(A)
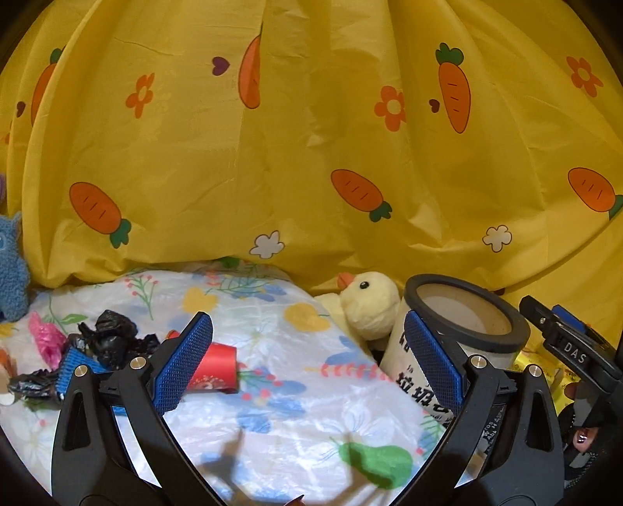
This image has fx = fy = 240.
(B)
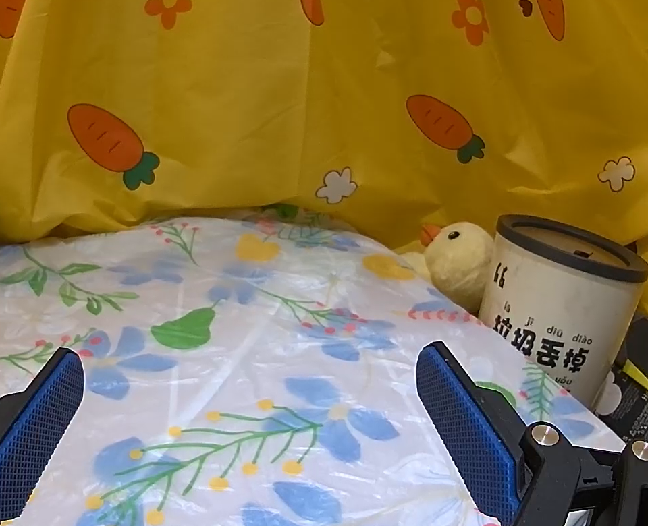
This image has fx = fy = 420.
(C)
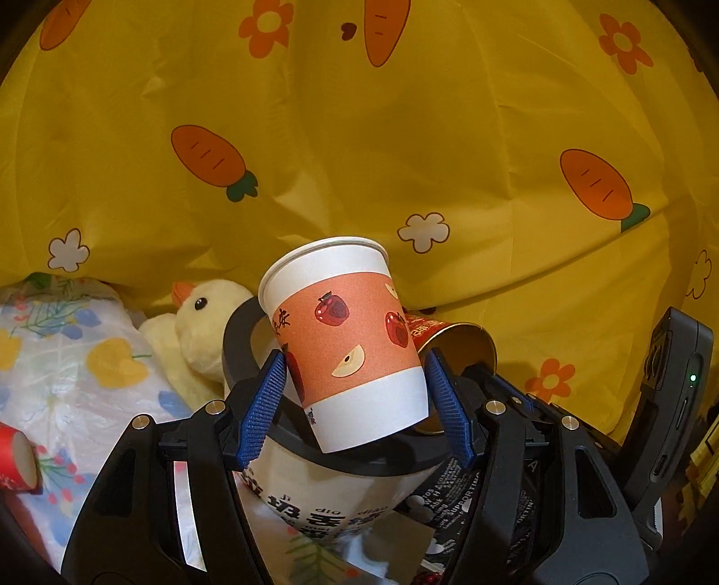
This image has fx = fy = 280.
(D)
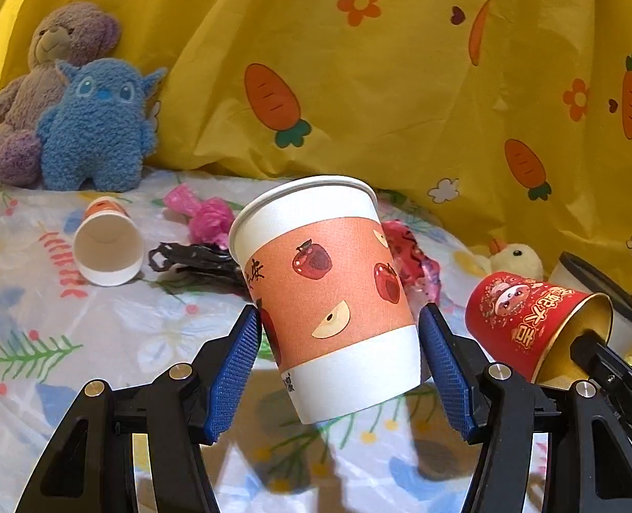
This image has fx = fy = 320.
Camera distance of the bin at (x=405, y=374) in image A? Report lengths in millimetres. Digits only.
260

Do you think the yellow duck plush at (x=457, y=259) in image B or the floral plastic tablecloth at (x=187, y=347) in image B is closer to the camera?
floral plastic tablecloth

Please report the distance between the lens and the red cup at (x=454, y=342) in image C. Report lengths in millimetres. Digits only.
165

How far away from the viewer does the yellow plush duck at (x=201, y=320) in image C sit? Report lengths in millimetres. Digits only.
286

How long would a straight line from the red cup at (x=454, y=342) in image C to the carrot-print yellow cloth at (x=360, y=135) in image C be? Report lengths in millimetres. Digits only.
274

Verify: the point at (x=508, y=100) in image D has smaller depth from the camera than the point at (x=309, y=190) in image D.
Nope.

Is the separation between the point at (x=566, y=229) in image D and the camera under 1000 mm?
Yep.

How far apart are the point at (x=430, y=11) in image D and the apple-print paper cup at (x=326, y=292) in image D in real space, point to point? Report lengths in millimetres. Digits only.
478

